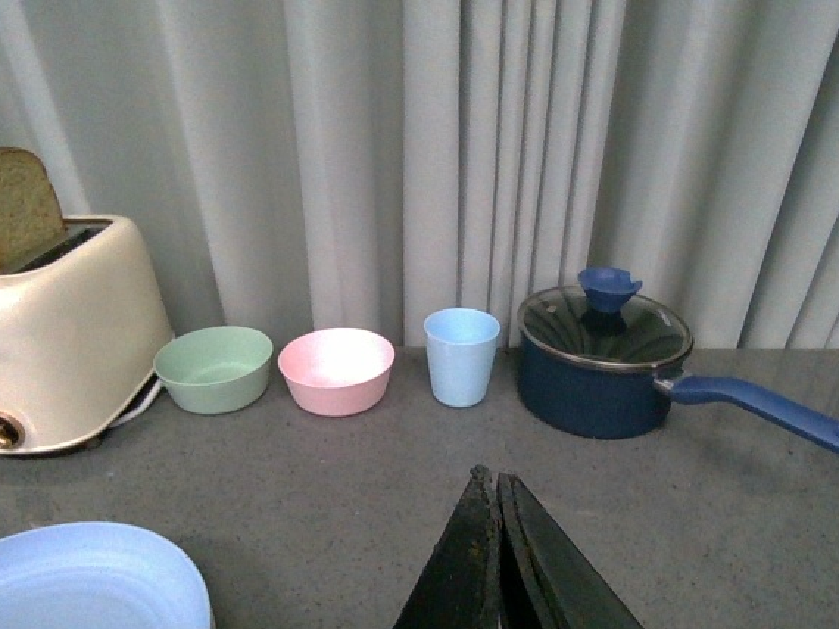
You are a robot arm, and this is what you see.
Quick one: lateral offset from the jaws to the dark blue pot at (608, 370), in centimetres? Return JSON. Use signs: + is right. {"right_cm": 14.5}
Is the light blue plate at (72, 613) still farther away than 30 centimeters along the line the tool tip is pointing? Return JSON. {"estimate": false}
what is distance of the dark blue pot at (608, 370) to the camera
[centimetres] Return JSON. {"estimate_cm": 51.2}
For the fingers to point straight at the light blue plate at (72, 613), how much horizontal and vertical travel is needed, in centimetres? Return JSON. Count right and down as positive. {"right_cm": -23.6, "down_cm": 25.3}
